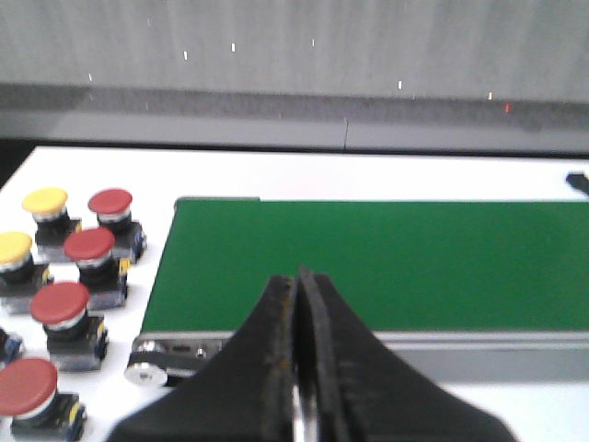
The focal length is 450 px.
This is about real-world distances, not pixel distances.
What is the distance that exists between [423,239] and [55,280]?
0.342 metres

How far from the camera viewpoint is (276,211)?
415 millimetres

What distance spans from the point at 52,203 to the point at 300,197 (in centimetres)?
25.9

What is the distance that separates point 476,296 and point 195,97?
395 millimetres

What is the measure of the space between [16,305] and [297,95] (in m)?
0.368

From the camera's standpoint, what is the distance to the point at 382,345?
0.081m

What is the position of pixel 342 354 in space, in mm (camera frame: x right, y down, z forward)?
(8, 26, 77)

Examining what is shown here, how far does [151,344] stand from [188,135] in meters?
0.356

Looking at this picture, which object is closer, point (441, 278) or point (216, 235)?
point (441, 278)

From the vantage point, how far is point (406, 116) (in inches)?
22.82

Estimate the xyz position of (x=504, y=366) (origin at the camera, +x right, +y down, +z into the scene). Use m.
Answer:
(0.160, 0.127, 0.348)

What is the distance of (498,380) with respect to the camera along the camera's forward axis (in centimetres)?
36.4

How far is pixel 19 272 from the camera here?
369 millimetres

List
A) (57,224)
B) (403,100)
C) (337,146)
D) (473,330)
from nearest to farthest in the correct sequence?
(473,330)
(57,224)
(403,100)
(337,146)

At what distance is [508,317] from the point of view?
330 millimetres

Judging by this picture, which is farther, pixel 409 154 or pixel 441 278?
pixel 409 154

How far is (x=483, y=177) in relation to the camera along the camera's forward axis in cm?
58.6

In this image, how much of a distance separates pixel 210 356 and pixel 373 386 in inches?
10.58

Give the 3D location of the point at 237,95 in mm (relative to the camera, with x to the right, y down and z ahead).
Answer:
(-71, -130, 560)

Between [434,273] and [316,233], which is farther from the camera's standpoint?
[316,233]

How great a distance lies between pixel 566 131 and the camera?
1.966 feet

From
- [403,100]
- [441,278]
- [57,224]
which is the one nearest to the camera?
[441,278]

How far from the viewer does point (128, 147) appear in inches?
24.34
